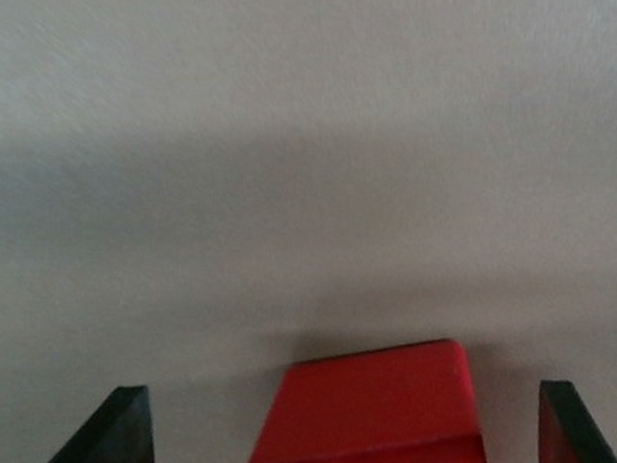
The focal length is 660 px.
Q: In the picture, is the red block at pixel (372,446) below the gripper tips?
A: yes
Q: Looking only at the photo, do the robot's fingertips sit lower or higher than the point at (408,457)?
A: higher
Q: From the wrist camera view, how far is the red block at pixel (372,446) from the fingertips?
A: approximately 3.3 centimeters
